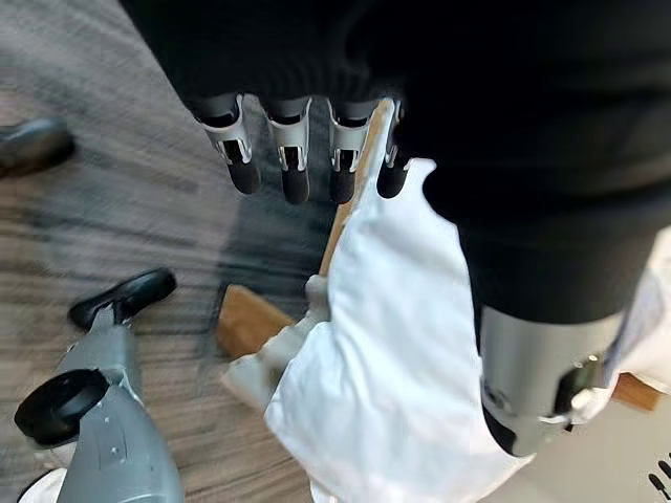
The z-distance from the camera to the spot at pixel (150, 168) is 58 cm.
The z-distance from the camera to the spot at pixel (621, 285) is 6 cm.
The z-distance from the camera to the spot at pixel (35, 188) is 49 cm.
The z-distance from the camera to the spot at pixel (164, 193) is 60 cm.
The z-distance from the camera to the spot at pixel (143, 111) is 55 cm.
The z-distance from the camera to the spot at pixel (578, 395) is 8 cm.
